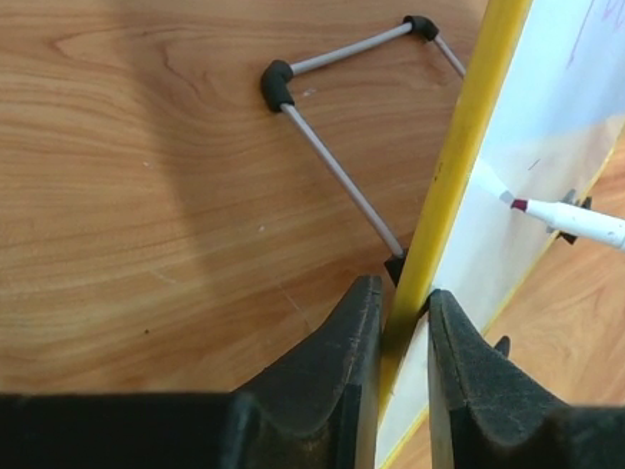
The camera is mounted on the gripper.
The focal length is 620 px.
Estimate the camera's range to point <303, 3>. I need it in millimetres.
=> Roughly 312 mm
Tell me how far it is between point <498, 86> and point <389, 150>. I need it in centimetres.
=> Roughly 21.5 cm
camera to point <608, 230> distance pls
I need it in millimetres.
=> Roughly 166 mm
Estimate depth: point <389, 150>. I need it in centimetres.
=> Roughly 31.6 cm
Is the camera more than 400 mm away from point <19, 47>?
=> No
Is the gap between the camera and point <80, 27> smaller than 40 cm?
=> Yes
